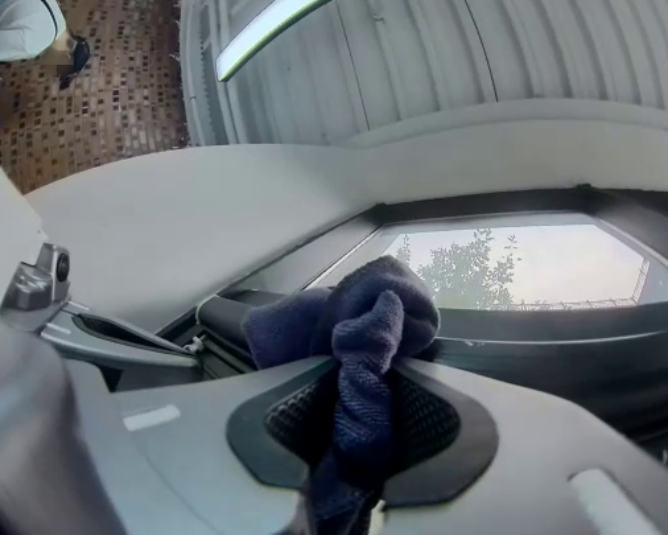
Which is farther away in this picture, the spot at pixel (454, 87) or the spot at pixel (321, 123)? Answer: The spot at pixel (321, 123).
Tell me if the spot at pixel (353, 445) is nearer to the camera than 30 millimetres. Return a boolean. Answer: False
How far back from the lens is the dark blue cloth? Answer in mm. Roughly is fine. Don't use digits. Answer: Ninety millimetres.
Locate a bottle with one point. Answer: Bottle not found.
